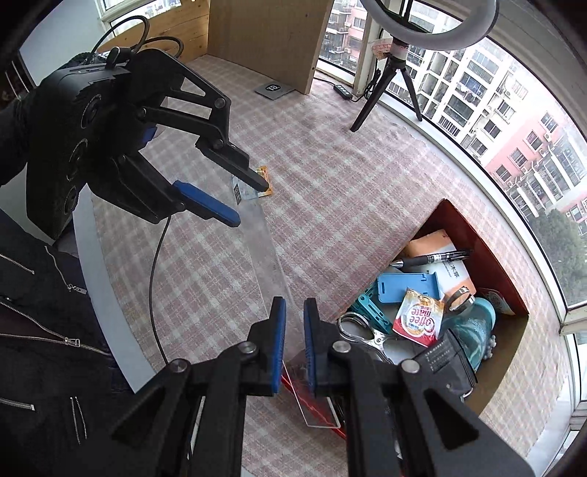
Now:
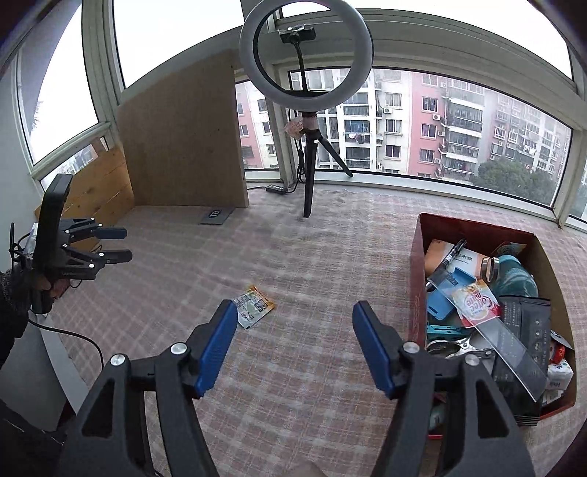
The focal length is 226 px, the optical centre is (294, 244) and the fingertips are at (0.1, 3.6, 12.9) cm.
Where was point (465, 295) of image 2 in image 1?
[417, 302]
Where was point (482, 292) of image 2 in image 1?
[433, 315]
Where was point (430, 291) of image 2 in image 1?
[398, 270]
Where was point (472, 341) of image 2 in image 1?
[386, 342]
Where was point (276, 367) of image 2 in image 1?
[239, 245]
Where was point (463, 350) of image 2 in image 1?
[373, 343]
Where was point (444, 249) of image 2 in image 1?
[443, 246]
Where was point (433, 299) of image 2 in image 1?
[392, 280]
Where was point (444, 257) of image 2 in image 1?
[433, 253]
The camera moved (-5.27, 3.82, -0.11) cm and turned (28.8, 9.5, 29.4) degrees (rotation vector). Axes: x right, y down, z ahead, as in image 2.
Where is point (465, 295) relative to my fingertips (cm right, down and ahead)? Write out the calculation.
Same point in image 1: (417, 302)
Lens distortion: too large to triangulate
Depth ≈ 19.5 cm
Right of the camera ≈ 19.2 cm
Down from the camera ≈ 5.7 cm
Offset = (right, down, depth) - fingertips = (19.2, 5.7, 19.5) - (0.1, 3.6, 12.9) = (19.1, 2.1, 6.6) cm
If I closed now, would that point be between the fingertips? no
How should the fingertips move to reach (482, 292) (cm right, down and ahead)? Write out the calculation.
Same point in image 1: (433, 315)
Lens distortion: too large to triangulate
Depth ≈ 18.9 cm
Right of the camera ≈ 21.8 cm
Down from the camera ≈ 5.6 cm
Offset = (right, down, depth) - fingertips = (21.8, 5.6, 18.9) - (0.1, 3.6, 12.9) = (21.7, 2.0, 6.0) cm
If I closed now, would that point be between the fingertips? no
